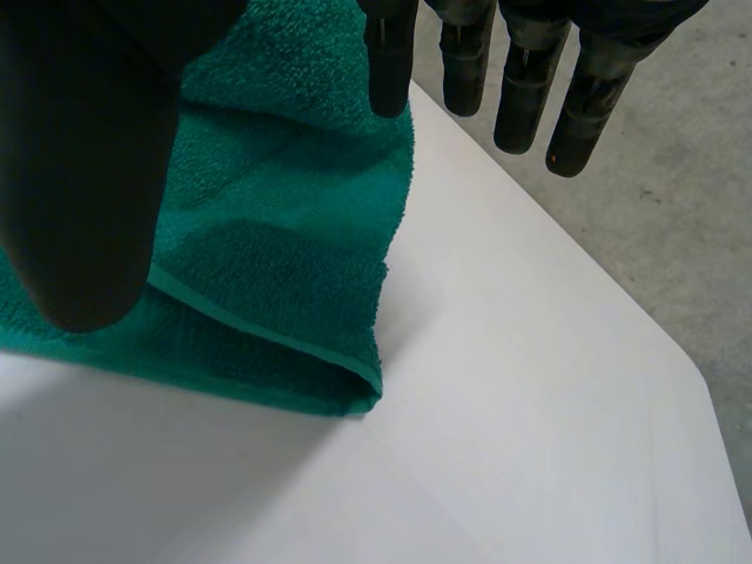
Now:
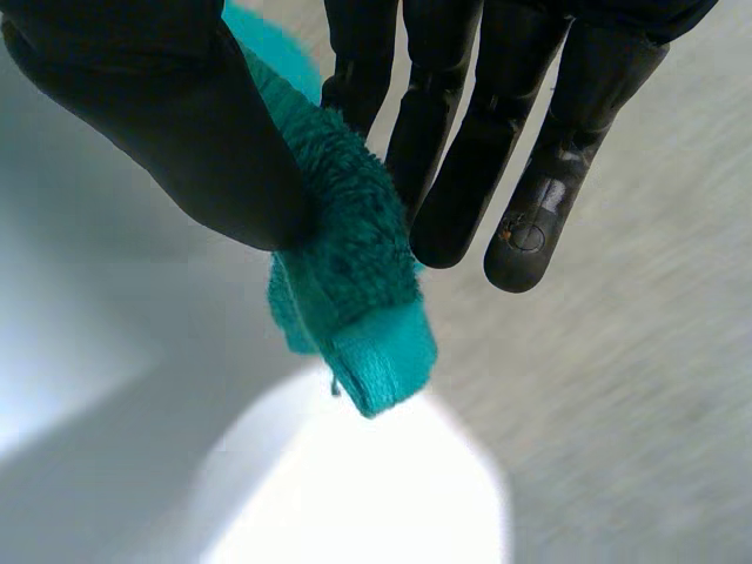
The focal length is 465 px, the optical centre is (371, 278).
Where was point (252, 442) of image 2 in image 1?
[520, 268]
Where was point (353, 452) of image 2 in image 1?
[600, 294]
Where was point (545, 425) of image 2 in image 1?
out of view
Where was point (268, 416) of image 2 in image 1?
[525, 250]
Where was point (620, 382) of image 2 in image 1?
out of view
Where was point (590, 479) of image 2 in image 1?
out of view
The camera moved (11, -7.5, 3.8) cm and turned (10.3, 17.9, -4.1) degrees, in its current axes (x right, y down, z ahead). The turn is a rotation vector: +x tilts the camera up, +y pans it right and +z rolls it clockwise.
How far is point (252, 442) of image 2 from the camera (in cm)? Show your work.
Match in image 1: (520, 268)
Lens distortion: small
Corrected for the turn = (520, 268) rotated by (-10.3, -17.9, 4.1) degrees = (368, 357)
Disparity in x = 368 − 252 = 116 px
Pixels from centre = 368 − 371 = -3 px
Depth = (focal length × move right − pixels from centre × move ahead) ÷ disparity = (465 × 11 − (-3) × 3.8) ÷ 116 = (5115 − (-11.4)) ÷ 116 = 5126.4 ÷ 116 = 44.2 cm
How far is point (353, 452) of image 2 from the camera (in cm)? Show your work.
Match in image 1: (600, 294)
Lens distortion: small
Corrected for the turn = (600, 294) rotated by (-10.3, -17.9, 4.1) degrees = (438, 385)
Disparity in x = 438 − 353 = 85 px
Pixels from centre = 438 − 371 = 67 px
Depth = (focal length × move right − pixels from centre × move ahead) ÷ disparity = (465 × 11 − 67 × 3.8) ÷ 85 = (5115 − 254.6) ÷ 85 = 4860.4 ÷ 85 = 57.2 cm
